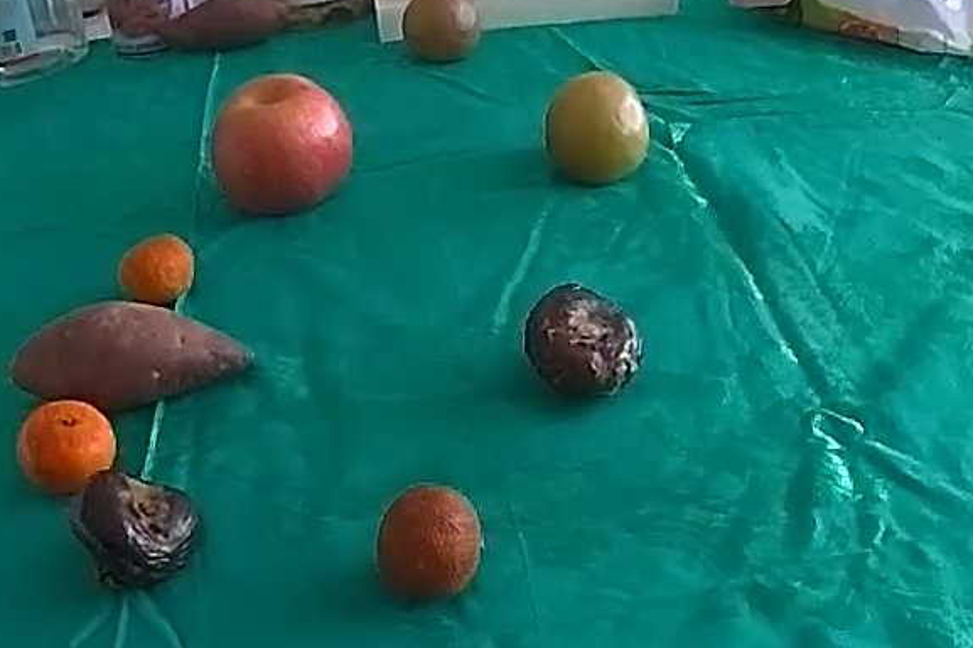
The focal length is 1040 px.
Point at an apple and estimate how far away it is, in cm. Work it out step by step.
Location: (282, 142)
Edges: (211, 144), (351, 144)
Size in pixels = 351 - 211 = 140 px
True size: about 6.5 cm
Distance from the camera = focal length * true size / size in pixels = 1040 * 6.5 / 140 = 48.3 cm
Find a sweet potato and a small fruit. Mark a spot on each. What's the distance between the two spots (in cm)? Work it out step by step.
Sweet potato: at (123, 356), depth: about 35.8 cm
Small fruit: at (432, 539), depth: about 29.0 cm
Gap across the image: about 12.7 cm
Depth gap = 35.8 - 29.0 = 6.8 cm
Distance = sqrt(gap across the image^2 + depth gap^2) = sqrt(12.7^2 + 6.8^2) = 14.4 cm
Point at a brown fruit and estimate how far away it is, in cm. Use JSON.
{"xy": [442, 29], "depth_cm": 60.4}
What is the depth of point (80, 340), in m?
0.356
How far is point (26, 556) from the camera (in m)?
0.323
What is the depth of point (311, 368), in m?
0.387
